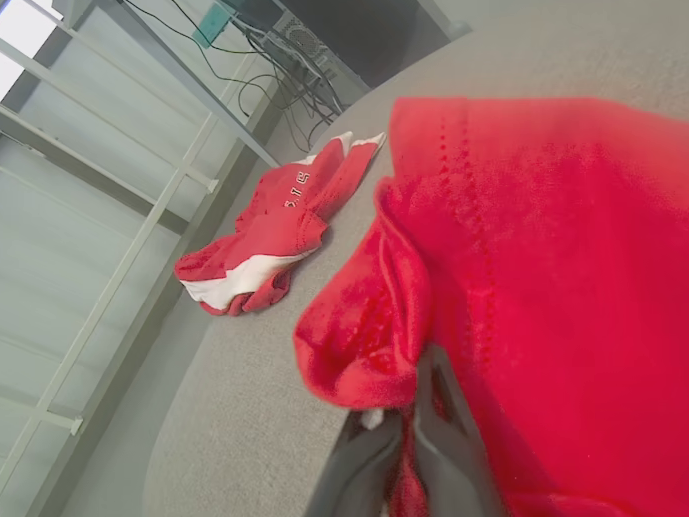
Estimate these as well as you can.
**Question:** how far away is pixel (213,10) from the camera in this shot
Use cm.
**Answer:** 113.6

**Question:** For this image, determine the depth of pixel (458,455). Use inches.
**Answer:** 2.8

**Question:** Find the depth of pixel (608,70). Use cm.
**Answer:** 21.3

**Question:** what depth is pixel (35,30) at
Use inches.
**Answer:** 78.4

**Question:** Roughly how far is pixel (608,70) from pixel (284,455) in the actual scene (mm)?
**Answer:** 240

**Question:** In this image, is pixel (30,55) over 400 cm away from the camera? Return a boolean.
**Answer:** false

